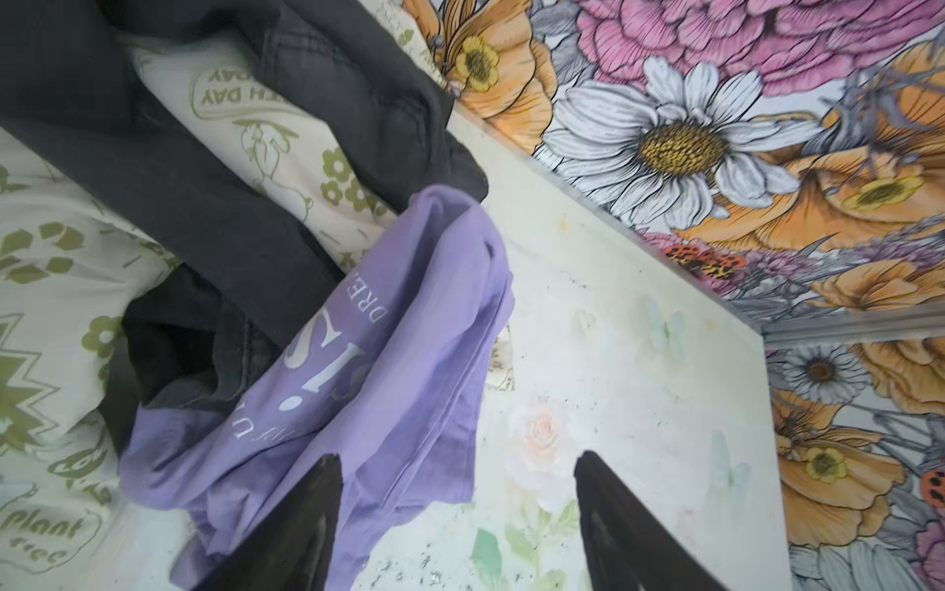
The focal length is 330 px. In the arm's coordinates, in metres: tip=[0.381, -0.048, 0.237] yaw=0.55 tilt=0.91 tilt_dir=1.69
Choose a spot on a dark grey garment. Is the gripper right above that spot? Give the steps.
Dark grey garment: at (336, 64)
Going straight down, the gripper lands at: (373, 446)
Gap right in the picture ~ -0.044 m
Gap up in the picture ~ 0.187 m
Picture right, in the arm's axes = (cos(yaw), sin(yaw)) = (cos(0.55), sin(0.55)) = (0.853, 0.523)
Picture up, in the arm's axes = (-sin(yaw), cos(yaw)) = (-0.523, 0.853)
Move = gap right * picture right + gap up * picture up = -0.044 * (0.853, 0.523) + 0.187 * (-0.523, 0.853) = (-0.135, 0.136) m
Target = tip + move = (0.381, -0.048) + (-0.135, 0.136) = (0.246, 0.088) m
Distance to move = sqrt((-0.135)**2 + 0.136**2) = 0.192 m
Lined up (within 0.02 m)? 0.192 >= 0.02, so no
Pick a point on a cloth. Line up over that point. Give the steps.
Cloth: at (372, 390)
Going straight down, the gripper lands at: (373, 446)
Gap right in the picture ~ -0.008 m
Gap up in the picture ~ 0.025 m
Picture right, in the arm's axes = (cos(yaw), sin(yaw)) = (cos(0.55), sin(0.55)) = (0.853, 0.523)
Picture up, in the arm's axes = (-sin(yaw), cos(yaw)) = (-0.523, 0.853)
Move = gap right * picture right + gap up * picture up = -0.008 * (0.853, 0.523) + 0.025 * (-0.523, 0.853) = (-0.020, 0.017) m
Target = tip + move = (0.381, -0.048) + (-0.020, 0.017) = (0.361, -0.031) m
Distance to move = sqrt((-0.020)**2 + 0.017**2) = 0.026 m
Lined up to begin with (within 0.02 m)? 0.026 >= 0.02, so no
